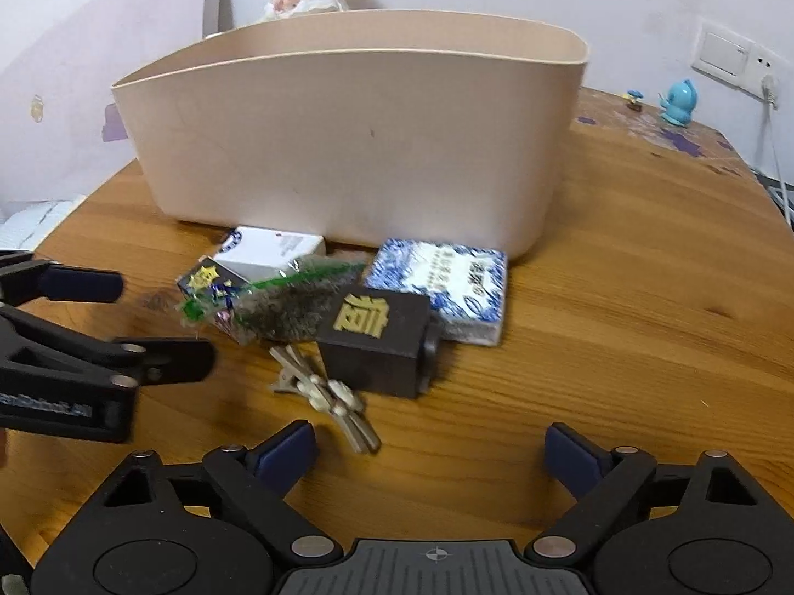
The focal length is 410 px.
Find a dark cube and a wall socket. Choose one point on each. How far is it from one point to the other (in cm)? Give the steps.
Dark cube: at (376, 337), depth ≈ 14.4 cm
Wall socket: at (726, 56), depth ≈ 37.4 cm
Gap in the image plane ≈ 59.1 cm
Depth gap = 37.4 - 14.4 = 23.0 cm
Total distance = sqrt(gap in the image plane^2 + depth gap^2) = sqrt(59.1^2 + 23.0^2) = 63.4 cm
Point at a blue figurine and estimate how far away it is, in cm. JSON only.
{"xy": [680, 103], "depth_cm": 40.5}
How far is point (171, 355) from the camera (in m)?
0.132
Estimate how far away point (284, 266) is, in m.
0.192
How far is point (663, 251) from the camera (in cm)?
23.6
